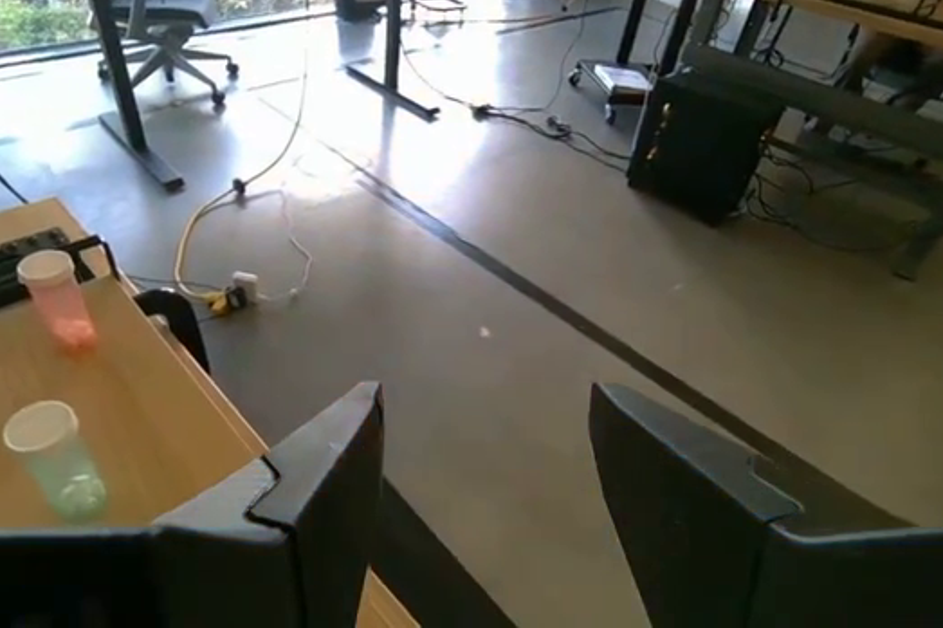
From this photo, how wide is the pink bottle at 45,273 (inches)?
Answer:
1.0
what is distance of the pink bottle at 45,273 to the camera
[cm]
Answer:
32.2
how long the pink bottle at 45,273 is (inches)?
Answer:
2.5
